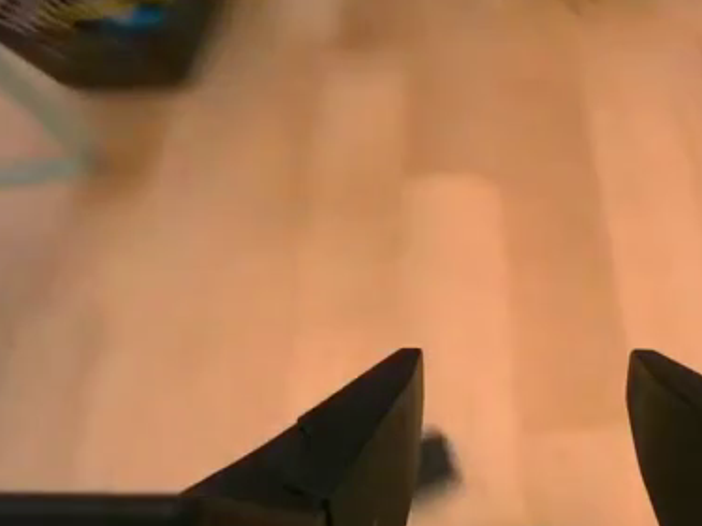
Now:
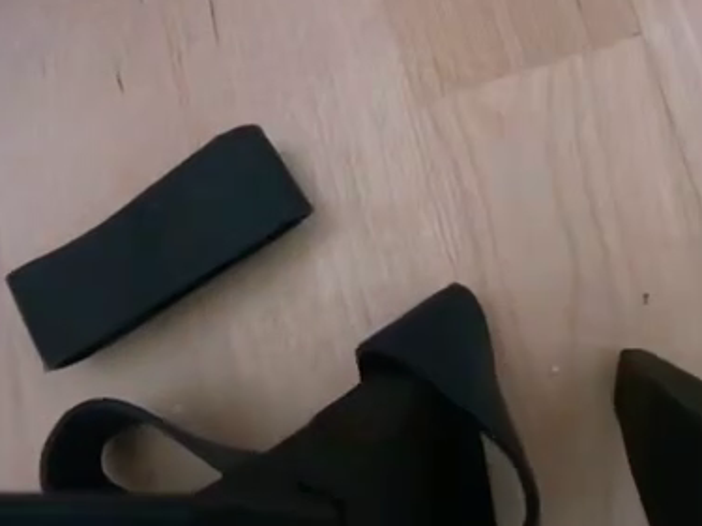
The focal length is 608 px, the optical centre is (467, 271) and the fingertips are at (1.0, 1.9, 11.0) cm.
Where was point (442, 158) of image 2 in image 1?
[528, 465]
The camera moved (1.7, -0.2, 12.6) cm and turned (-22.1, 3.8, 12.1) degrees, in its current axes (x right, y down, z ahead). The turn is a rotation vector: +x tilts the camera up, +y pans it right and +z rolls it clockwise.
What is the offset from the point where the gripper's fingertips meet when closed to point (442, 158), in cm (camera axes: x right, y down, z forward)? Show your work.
Same point in image 1: (528, 465)
Lens distortion: small
With the camera's turn undone = (528, 465) rotated by (22.1, -3.8, -12.1) degrees = (499, 213)
Parallax in x = 499 - 442 = 57 px
Pixels from centre = 499 - 467 = 32 px
Depth = (focal length * move right - pixels from centre * move ahead) / parallax = (608 * 1.7 - 32 * 12.6) / 57 = (1033.6 - 403.2) / 57 = 630.4 / 57 = 11.1 cm
Right of the camera = (x - centre x) * depth / focal length = (442 - 467) * 11.1 / 608 = -0.5 cm
Down from the camera = (y - centre y) * depth / focal length = (158 - 271) * 11.1 / 608 = -2.1 cm
Offset = (right, down, depth) - fingertips = (-0.5, -2.1, 11.1) - (1.0, 1.9, 11.0) = (-1.5, -4.0, 0.1) cm
Would closing now pinch that exact spot? no
